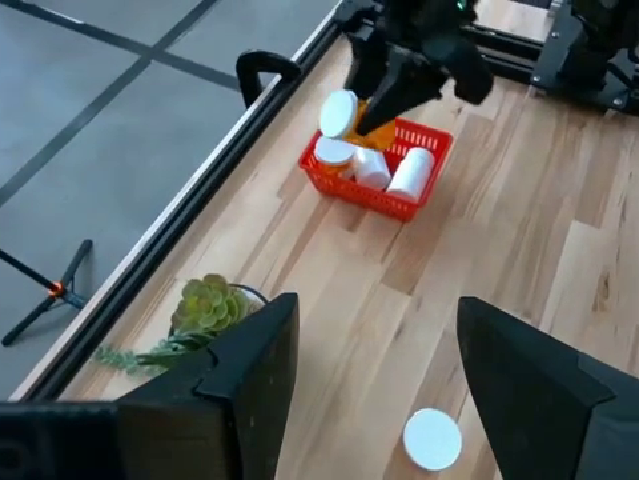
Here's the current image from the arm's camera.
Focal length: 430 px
From the viewpoint of this photo, the pill bottle seen at (334, 152) is 479mm away.
From the viewpoint of this photo, the white cap seen at (337, 118) is 393mm away.
From the viewpoint of this photo, the basket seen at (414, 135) is 518mm away.
For pointing at the white cap seen at (337, 118), the required shift in the wrist image is up.
